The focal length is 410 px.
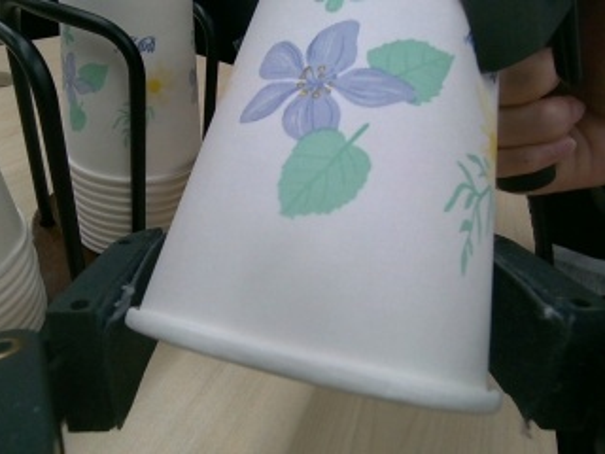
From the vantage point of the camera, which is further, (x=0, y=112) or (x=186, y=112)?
(x=0, y=112)

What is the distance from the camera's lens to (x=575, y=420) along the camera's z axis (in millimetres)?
69

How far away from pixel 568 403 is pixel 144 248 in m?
0.078

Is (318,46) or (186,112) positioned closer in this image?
(318,46)

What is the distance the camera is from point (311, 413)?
18.1 centimetres

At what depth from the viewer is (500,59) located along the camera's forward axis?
0.070m

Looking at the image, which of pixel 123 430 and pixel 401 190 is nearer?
pixel 401 190

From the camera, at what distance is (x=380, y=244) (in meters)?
0.053

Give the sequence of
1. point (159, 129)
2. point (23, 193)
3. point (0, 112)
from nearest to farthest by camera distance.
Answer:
point (159, 129), point (23, 193), point (0, 112)

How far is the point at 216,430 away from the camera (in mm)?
165

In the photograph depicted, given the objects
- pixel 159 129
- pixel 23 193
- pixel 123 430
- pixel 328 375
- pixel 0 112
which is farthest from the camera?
pixel 0 112

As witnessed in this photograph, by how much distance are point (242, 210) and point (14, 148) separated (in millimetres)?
320

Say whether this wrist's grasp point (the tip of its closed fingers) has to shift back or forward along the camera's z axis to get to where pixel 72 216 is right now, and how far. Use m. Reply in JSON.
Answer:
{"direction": "forward", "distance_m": 0.034}

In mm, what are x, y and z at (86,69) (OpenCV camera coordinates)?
(-88, -64, 159)

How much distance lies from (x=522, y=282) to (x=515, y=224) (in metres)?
0.335

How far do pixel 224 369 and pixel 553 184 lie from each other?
0.173 metres

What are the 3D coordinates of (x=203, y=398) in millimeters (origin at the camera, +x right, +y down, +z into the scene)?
(-43, 74, 174)

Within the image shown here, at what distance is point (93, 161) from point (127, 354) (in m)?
0.140

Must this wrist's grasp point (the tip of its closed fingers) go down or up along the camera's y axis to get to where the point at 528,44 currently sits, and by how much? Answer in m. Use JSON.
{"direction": "up", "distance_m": 0.037}

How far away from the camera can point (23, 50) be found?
4.62 inches

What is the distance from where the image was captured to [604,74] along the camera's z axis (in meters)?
0.171

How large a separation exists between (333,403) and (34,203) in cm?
21.7

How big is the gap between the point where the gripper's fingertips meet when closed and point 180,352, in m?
0.109

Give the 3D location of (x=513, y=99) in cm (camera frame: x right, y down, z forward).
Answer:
(7.7, -4.7, 15.7)

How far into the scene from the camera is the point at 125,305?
0.217ft

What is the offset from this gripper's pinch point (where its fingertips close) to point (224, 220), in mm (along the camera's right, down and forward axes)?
(-12, -7, -55)

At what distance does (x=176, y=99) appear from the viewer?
17.9 centimetres
